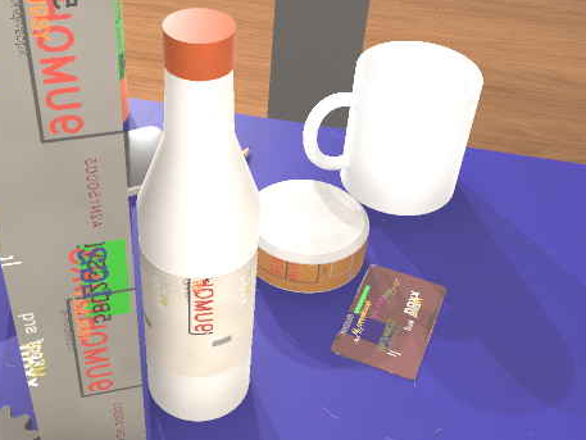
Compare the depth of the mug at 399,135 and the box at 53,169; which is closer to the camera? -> Of the mug at 399,135 and the box at 53,169, the camera is closer to the box.
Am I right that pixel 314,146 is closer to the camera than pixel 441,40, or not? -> Yep
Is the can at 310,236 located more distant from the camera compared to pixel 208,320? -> Yep
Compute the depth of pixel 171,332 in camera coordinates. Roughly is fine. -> The camera is separated from pixel 171,332 by 41 cm.
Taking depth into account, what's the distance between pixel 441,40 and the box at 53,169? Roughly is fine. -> As the crow flies, pixel 441,40 to the box at 53,169 is 260 cm.
